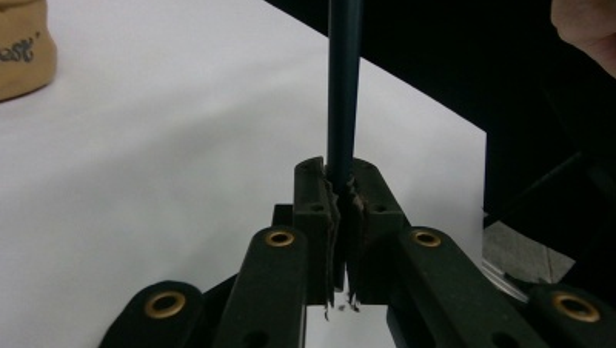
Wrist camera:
Which has the lower depth value, pixel (290, 143) or pixel (164, 204)?
Pixel (164, 204).
What's the distance between pixel (91, 120) and pixel (164, 204), in mm? Roughly is fine.
approx 82 millimetres
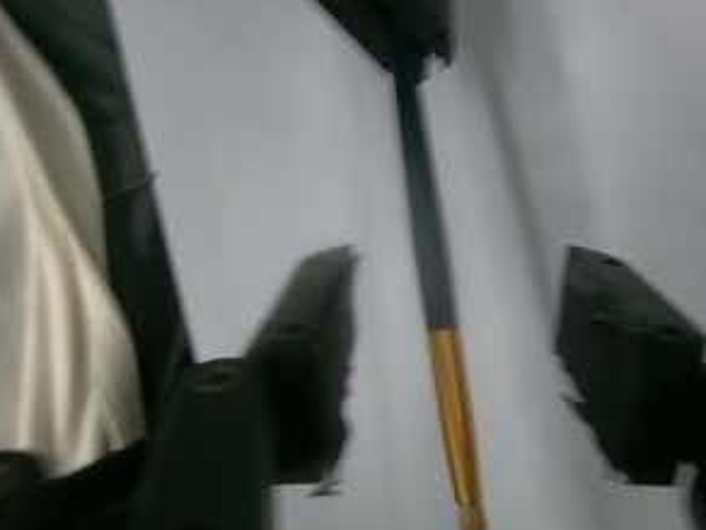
Which has the lower depth value, pixel (637, 175) or pixel (112, 473)?
Pixel (112, 473).
What's the distance between pixel (112, 473) and pixel (148, 78), in mm? Roughly is fine.
approx 197 millimetres
